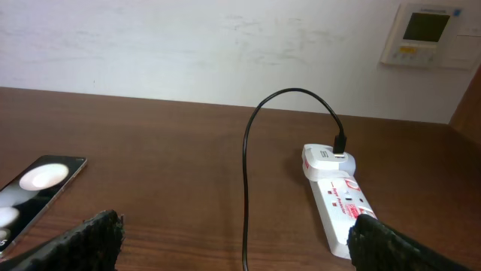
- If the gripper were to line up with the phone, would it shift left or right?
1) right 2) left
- 2) left
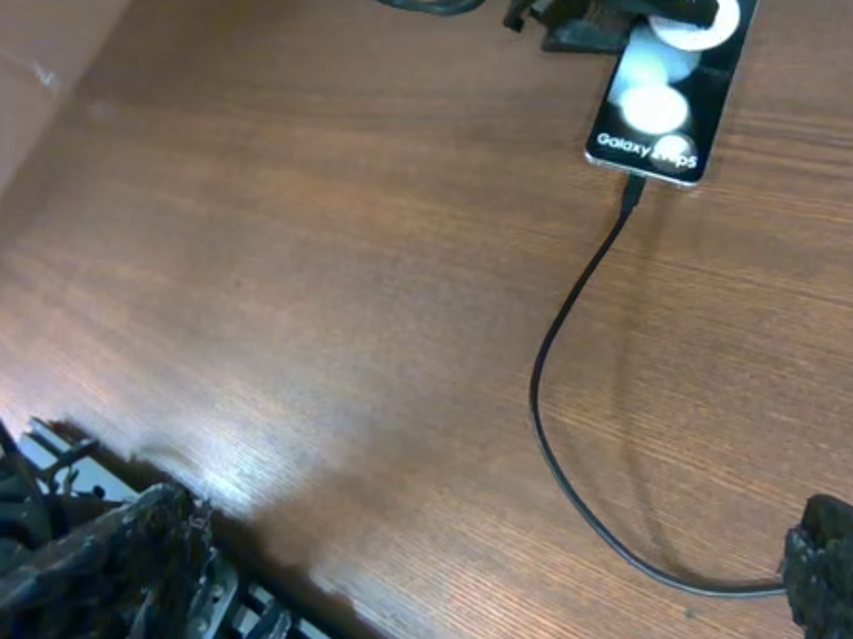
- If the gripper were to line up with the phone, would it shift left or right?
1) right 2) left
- 1) right
